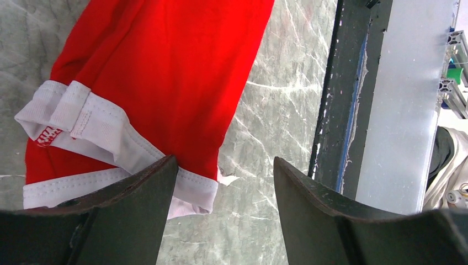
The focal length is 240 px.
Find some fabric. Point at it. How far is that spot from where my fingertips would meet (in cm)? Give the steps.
Where the fingertips would meet: at (223, 162), depth ≈ 14.9 cm
Fabric: at (135, 101), depth ≈ 12.4 cm
Ahead = object depth - fingertip depth = 12.4 - 14.9 = -2.5 cm
Right of the fingertips ≈ -4.5 cm
Down from the fingertips ≈ -3.4 cm
Distance = √(ahead² + right² + down²) = √((-2.5)² + (-4.5)² + (-3.4)²) = 6.2 cm
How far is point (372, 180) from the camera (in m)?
0.379
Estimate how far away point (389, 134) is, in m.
0.404
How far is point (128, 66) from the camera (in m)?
0.118
